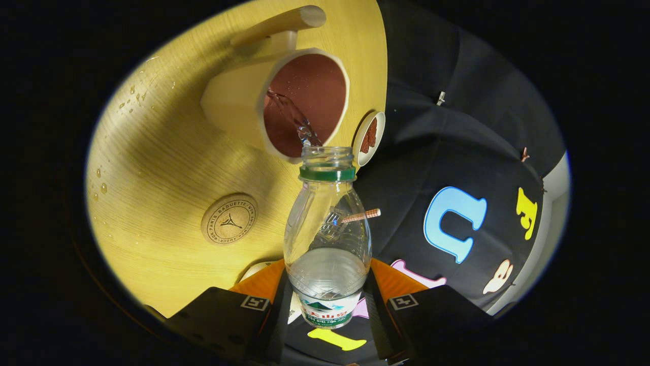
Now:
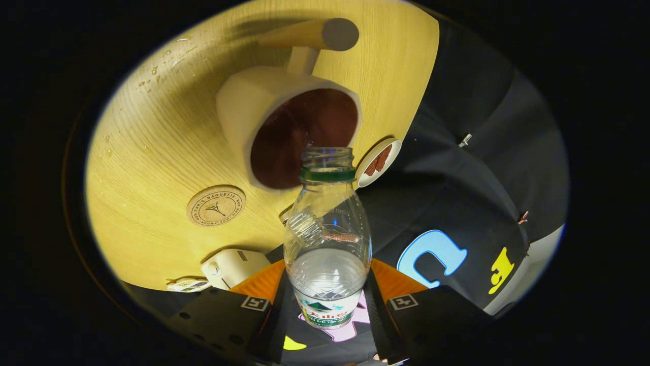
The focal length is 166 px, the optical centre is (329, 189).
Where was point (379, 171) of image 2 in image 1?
[372, 146]
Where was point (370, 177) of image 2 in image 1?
[366, 154]
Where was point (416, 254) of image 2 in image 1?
[438, 216]
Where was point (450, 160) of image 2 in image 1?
[435, 120]
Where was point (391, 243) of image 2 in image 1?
[411, 212]
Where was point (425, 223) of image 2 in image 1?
[434, 184]
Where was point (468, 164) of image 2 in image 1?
[452, 119]
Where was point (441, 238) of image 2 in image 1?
[456, 194]
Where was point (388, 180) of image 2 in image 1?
[384, 153]
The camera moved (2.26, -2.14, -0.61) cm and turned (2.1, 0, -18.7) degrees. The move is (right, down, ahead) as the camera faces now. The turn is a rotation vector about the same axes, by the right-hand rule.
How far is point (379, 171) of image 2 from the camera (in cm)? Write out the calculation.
Same point in image 1: (372, 146)
Lens distortion: too large to triangulate
Depth by eye ≈ 57.2 cm
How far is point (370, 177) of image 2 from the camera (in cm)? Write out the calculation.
Same point in image 1: (366, 154)
Lens distortion: too large to triangulate
Depth by eye ≈ 56.7 cm
